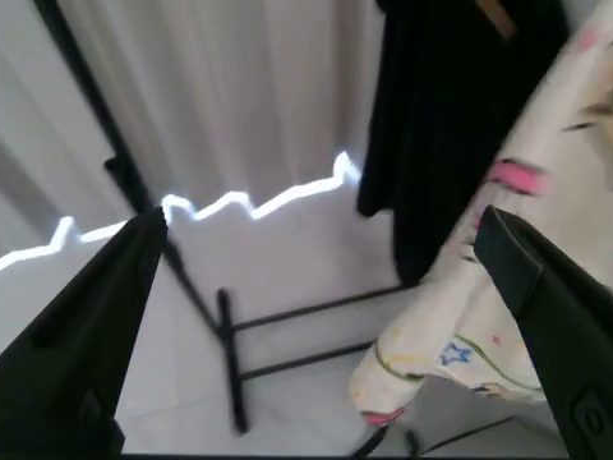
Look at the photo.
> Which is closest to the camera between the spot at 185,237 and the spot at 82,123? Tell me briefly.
Going with the spot at 82,123.
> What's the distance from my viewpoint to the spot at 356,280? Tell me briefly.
It's 50.4 inches away.
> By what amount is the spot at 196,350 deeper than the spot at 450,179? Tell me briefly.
About 19.7 inches.
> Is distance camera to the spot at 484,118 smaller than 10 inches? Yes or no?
no
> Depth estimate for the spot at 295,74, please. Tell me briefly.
Its depth is about 40.8 inches.
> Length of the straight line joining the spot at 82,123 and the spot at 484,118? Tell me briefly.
34.8 inches
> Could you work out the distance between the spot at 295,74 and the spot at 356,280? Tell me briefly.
It comes to 24.4 inches.
